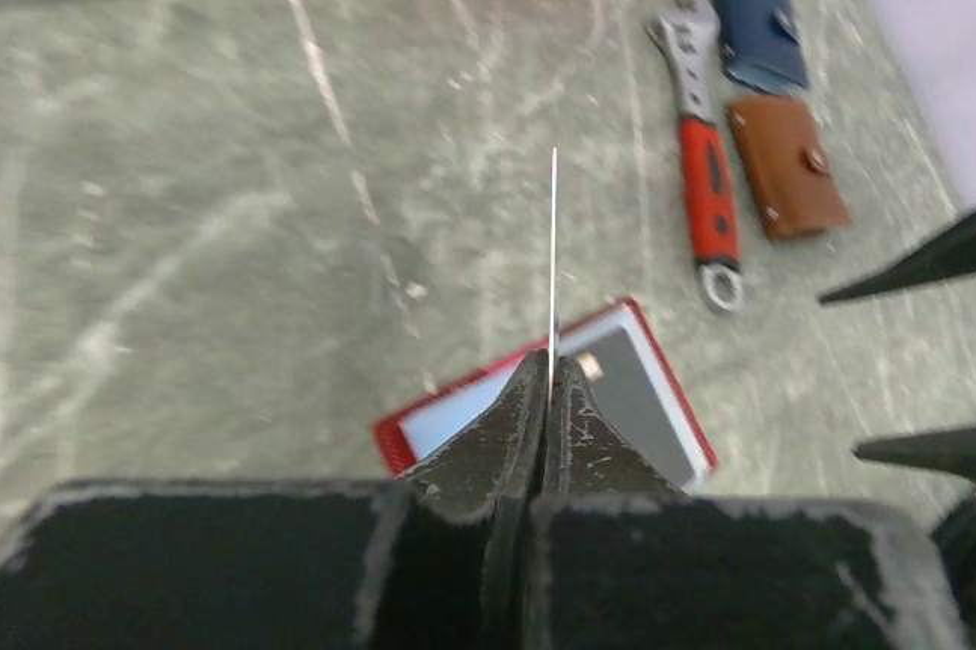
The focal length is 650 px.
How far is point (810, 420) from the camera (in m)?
0.424
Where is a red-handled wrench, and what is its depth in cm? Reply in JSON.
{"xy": [681, 27], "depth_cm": 45.7}
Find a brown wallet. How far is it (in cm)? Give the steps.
Pixel: (774, 125)
Edges: (765, 95), (810, 234)
Size in pixels = √((810 − 765)² + (234 − 95)²) = 146 px
True size ≈ 10.7 cm
Distance from the camera = focal length × true size / size in pixels = 650 × 10.7 / 146 = 47.6 cm
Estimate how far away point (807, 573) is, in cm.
3.1
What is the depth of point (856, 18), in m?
0.651
